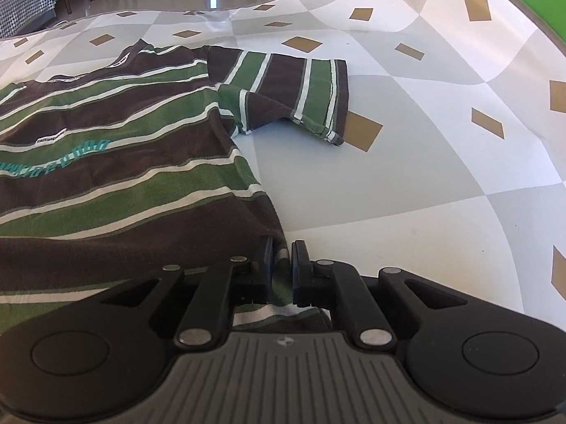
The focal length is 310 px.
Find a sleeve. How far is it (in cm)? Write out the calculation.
Position in the image: (315, 97)
Edge pixels: (217, 89), (347, 103)
Apparent size = √((347 − 217)² + (103 − 89)²) = 131 px
Physical size ≈ 12.3 cm
Distance from the camera = focal length × physical size ÷ apparent size = 310 × 12.3 ÷ 131 = 29.1 cm
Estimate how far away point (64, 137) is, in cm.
22.9
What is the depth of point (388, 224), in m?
0.194
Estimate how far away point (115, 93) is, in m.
0.276
